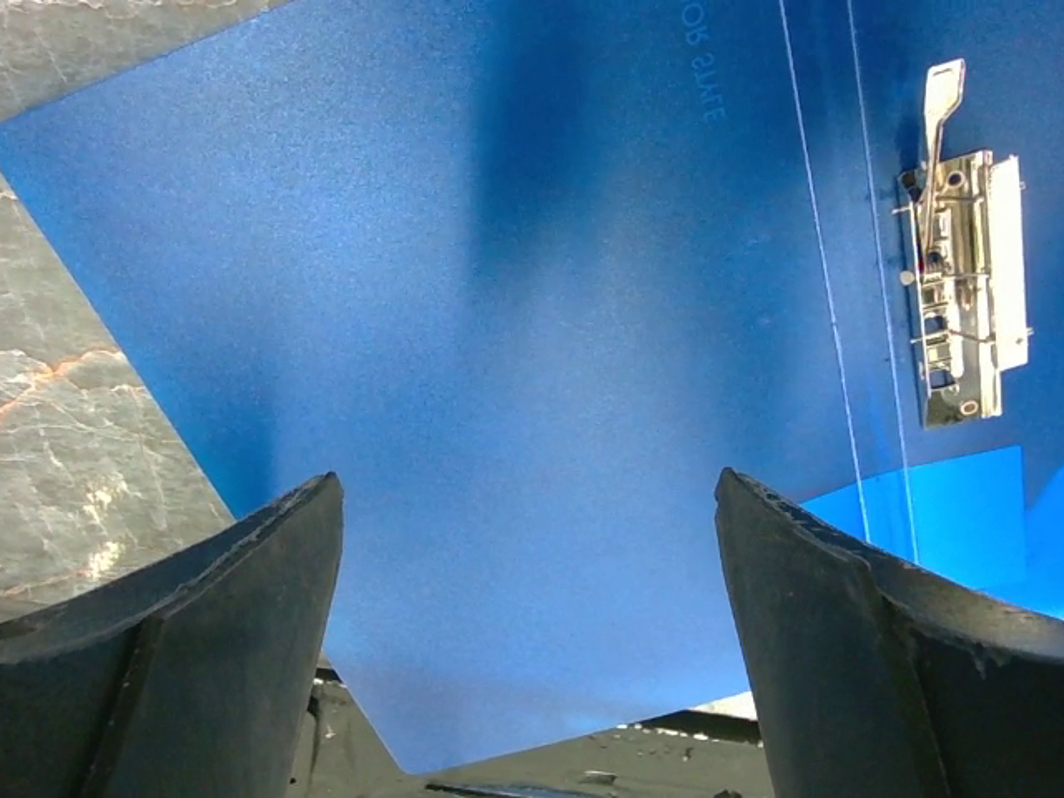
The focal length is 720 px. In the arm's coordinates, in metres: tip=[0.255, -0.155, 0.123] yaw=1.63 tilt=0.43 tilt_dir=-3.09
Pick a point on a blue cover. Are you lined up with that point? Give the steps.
Blue cover: pixel (476, 253)
Going straight down, the gripper lands at: (530, 311)
Error right in the picture ≈ -0.018 m
Error up in the picture ≈ 0.021 m
Picture right, in the arm's axes = (cos(yaw), sin(yaw)) = (cos(1.63), sin(1.63)) = (-0.059, 0.998)
Picture up, in the arm's axes = (-sin(yaw), cos(yaw)) = (-0.998, -0.059)
Move = error right * picture right + error up * picture up = -0.018 * (-0.059, 0.998) + 0.021 * (-0.998, -0.059) = (-0.020, -0.019) m
New position = tip + move = (0.255, -0.155) + (-0.020, -0.019) = (0.235, -0.174) m
Length of the move = sqrt((-0.020)^2 + (-0.019)^2) = 0.028 m
Lined up (within 0.02 m)? 0.028 >= 0.02, so no
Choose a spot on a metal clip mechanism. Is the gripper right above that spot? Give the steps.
Metal clip mechanism: pixel (965, 275)
Going straight down, the gripper lands at: (530, 311)
Error right in the picture ≈ 0.146 m
Error up in the picture ≈ 0.015 m
Picture right, in the arm's axes = (cos(yaw), sin(yaw)) = (cos(1.63), sin(1.63)) = (-0.059, 0.998)
Picture up, in the arm's axes = (-sin(yaw), cos(yaw)) = (-0.998, -0.059)
Move = error right * picture right + error up * picture up = 0.146 * (-0.059, 0.998) + 0.015 * (-0.998, -0.059) = (-0.024, 0.145) m
New position = tip + move = (0.255, -0.155) + (-0.024, 0.145) = (0.231, -0.010) m
Length of the move = sqrt((-0.024)^2 + 0.145^2) = 0.147 m
Lined up (within 0.02 m)? 0.147 >= 0.02, so no
